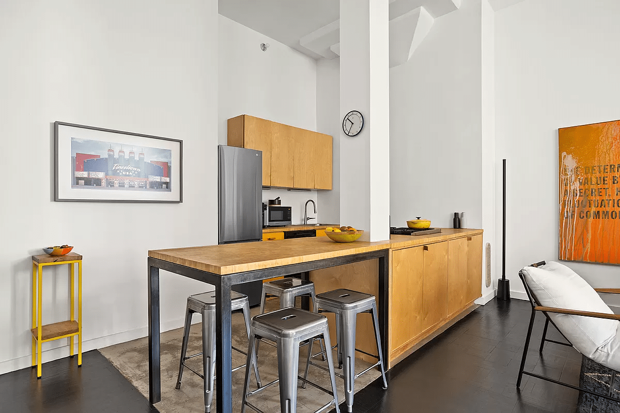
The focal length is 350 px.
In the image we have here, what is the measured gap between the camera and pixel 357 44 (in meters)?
2.87

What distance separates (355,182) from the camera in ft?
9.52

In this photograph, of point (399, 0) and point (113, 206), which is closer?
point (113, 206)

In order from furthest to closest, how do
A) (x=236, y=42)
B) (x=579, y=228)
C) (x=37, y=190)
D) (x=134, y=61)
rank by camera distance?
(x=236, y=42)
(x=579, y=228)
(x=134, y=61)
(x=37, y=190)

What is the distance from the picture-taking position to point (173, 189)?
353 cm

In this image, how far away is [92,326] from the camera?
3.01m

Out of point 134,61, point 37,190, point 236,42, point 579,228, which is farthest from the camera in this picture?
point 236,42

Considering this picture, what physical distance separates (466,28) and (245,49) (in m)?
3.02

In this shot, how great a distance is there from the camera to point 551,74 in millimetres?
4312

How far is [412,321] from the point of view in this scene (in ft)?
9.58

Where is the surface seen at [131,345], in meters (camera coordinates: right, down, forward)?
(-1.58, 1.23, 3.09)

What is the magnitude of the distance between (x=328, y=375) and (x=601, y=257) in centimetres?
353

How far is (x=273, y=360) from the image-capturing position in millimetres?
2791

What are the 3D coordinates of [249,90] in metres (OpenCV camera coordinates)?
(-0.89, -1.71, 5.14)

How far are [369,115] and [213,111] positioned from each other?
6.29 feet

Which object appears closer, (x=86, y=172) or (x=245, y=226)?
(x=86, y=172)

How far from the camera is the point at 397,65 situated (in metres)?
5.32

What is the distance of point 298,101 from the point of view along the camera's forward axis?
235 inches

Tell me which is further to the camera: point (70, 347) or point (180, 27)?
point (180, 27)

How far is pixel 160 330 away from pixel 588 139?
16.8 ft

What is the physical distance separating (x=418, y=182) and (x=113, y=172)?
152 inches

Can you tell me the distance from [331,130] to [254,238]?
2.72 meters

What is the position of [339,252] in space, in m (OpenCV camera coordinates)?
(0.19, 0.29, 2.19)
